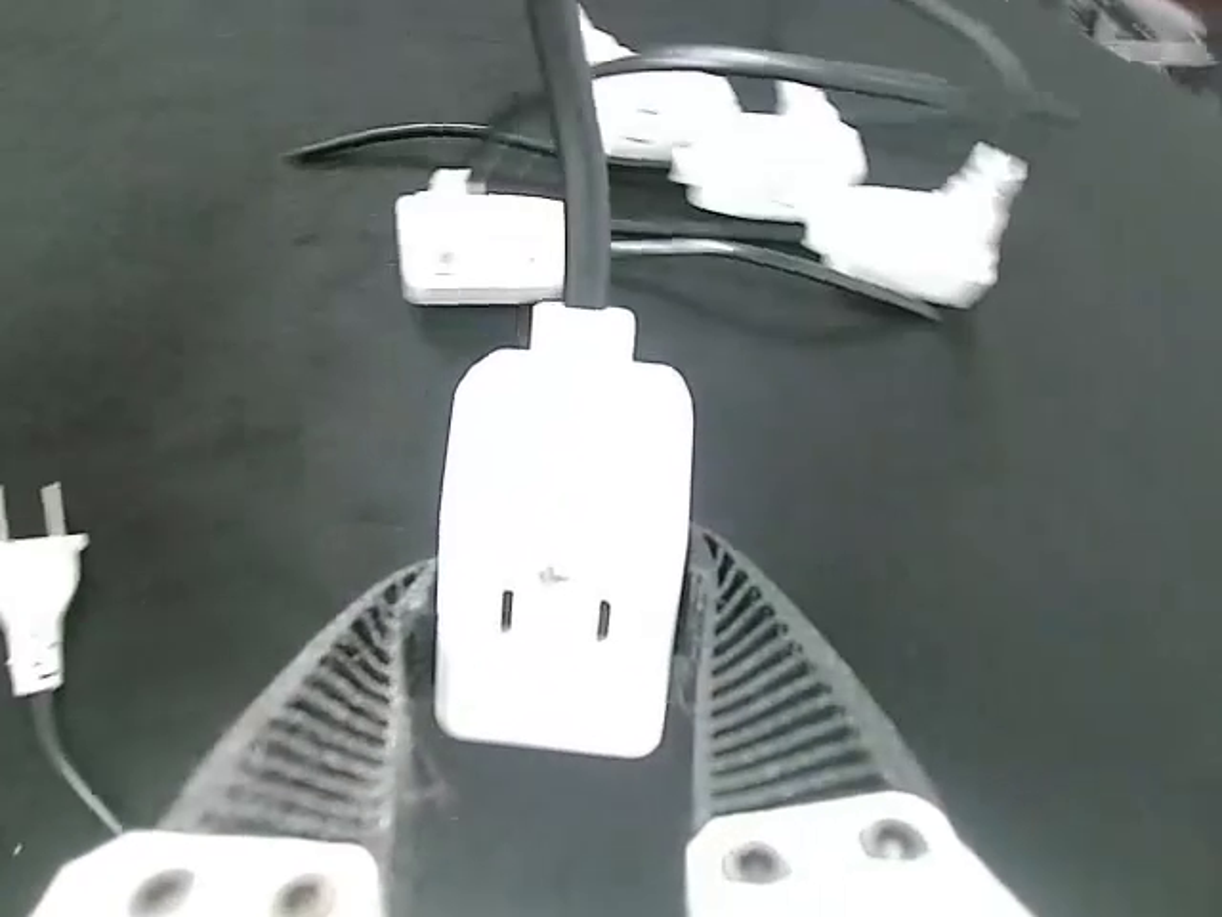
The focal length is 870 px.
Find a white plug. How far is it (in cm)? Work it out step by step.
Location: (566, 488)
Endpoints: (544, 746), (582, 310)
Span in the image = √((582 − 544)² + (746 − 310)²) = 438 px
Actual span ≈ 6.3 cm
Depth = focal length × actual span / span in the image = 870 × 6.3 / 438 = 12.5 cm
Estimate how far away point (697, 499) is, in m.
0.267
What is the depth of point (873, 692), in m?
0.255
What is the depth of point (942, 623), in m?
0.267
